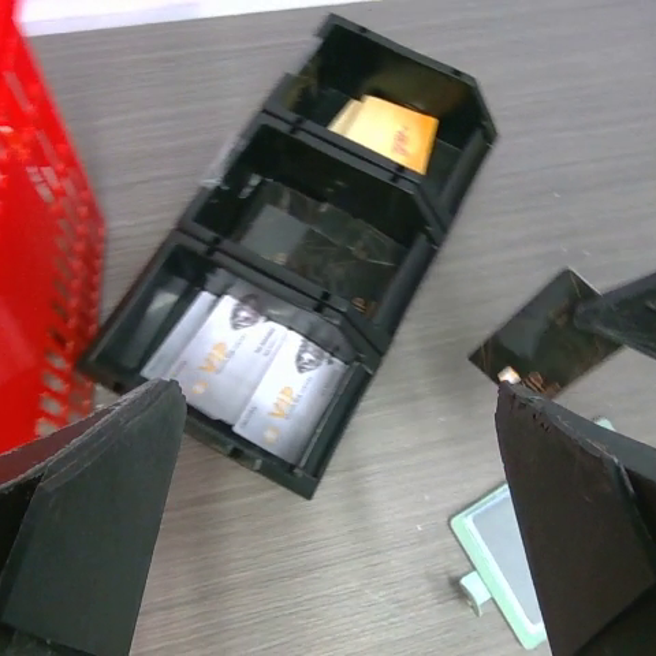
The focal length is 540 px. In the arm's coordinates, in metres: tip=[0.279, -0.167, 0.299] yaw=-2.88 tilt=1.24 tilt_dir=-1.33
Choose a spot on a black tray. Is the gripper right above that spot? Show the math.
Black tray: pixel (357, 62)
Where the gripper would land: (318, 481)
Error right in the image ≈ 0.028 m
Error up in the image ≈ 0.360 m
Image right, in the arm's axes = (cos(yaw), sin(yaw)) = (cos(-2.88), sin(-2.88)) = (-0.966, -0.259)
Image up, in the arm's axes = (-sin(yaw), cos(yaw)) = (0.259, -0.966)
Move = error right × image right + error up × image up = 0.028 × (-0.966, -0.259) + 0.360 × (0.259, -0.966) = (0.066, -0.355) m
Target = tip + move = (0.279, -0.167) + (0.066, -0.355) = (0.345, -0.522) m
Length of the move = √(0.066² + (-0.355)²) = 0.361 m
Lined up (within 0.02 m)? 0.361 ≥ 0.02, so no
